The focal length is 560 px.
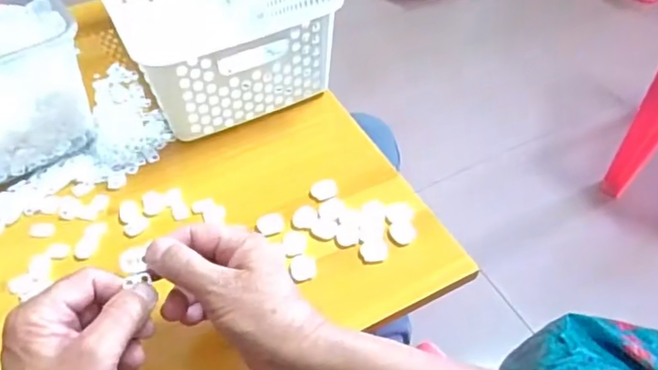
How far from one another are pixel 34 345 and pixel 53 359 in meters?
0.015

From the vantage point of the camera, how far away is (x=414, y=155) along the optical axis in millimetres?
1281

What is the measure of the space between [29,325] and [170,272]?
0.276 ft

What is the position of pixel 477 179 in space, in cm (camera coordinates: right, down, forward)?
(30.7, -1.1, 116.8)

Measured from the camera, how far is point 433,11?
1712mm

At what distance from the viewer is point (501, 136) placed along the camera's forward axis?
1142 mm

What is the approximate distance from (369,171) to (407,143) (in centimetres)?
76.6

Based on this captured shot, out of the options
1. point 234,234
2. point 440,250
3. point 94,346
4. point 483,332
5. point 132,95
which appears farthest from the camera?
point 483,332

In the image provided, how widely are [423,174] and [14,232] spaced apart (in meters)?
0.905

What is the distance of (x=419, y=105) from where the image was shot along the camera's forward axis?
1316 millimetres

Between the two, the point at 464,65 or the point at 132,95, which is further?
the point at 464,65

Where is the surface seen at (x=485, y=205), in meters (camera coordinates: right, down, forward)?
(0.319, 0.041, 1.149)

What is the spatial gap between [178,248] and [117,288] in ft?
0.153

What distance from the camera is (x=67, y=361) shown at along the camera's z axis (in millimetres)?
310

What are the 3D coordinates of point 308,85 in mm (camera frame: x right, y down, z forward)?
(-22, -105, 593)

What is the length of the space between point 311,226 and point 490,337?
0.713 metres

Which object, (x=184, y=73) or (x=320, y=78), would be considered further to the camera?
(x=320, y=78)

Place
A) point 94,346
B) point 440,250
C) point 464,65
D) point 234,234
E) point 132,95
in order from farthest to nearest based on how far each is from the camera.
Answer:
1. point 464,65
2. point 132,95
3. point 440,250
4. point 234,234
5. point 94,346

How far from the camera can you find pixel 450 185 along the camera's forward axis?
1.217m

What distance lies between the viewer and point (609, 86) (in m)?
1.332

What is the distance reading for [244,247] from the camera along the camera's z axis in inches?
14.89

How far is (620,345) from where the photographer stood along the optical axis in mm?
686

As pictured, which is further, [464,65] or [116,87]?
[464,65]
